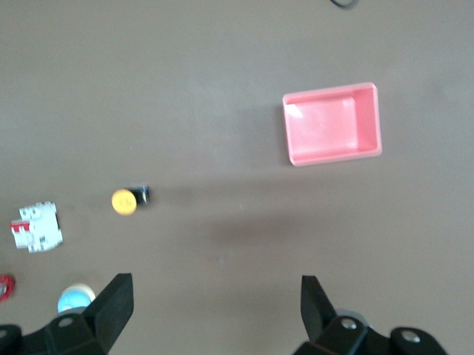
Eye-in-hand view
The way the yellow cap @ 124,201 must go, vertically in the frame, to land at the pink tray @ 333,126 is up.
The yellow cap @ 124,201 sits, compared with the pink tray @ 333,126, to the left in the photo.
